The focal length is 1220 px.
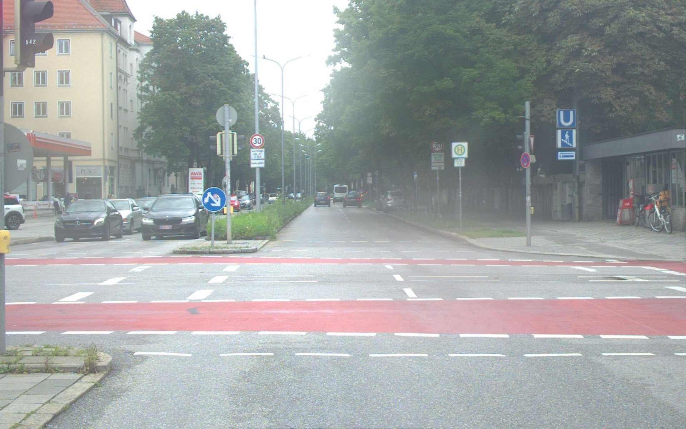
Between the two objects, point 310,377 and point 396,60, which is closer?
point 310,377

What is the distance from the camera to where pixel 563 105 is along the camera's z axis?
48791 mm

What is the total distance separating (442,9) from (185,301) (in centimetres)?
3235

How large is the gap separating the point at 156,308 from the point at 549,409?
818cm

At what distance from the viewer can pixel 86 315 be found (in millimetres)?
15177

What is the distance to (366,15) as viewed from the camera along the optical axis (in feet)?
239

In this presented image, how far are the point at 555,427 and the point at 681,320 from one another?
6851 millimetres

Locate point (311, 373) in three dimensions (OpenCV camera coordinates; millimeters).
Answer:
(-245, 1351, 10210)

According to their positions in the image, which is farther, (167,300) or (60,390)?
(167,300)

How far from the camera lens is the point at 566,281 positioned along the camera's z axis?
20.1 metres

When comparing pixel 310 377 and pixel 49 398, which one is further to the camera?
pixel 310 377

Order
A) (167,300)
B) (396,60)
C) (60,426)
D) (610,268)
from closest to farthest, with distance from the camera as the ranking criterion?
(60,426), (167,300), (610,268), (396,60)

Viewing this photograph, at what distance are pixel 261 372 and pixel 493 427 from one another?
2786 mm

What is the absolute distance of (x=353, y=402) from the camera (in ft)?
29.3

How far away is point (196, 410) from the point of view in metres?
8.40

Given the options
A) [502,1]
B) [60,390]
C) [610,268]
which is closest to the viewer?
[60,390]

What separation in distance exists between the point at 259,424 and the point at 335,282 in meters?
12.1

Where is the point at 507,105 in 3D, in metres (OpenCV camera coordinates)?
(6.41, -3.97, 46.88)

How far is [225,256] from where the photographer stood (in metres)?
28.3

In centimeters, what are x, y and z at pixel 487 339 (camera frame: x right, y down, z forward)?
(150, 131, 1249)

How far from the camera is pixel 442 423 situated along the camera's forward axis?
8.13 m

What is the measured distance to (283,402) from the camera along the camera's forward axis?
885 centimetres

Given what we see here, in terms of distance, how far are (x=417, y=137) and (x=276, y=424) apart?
52016 millimetres
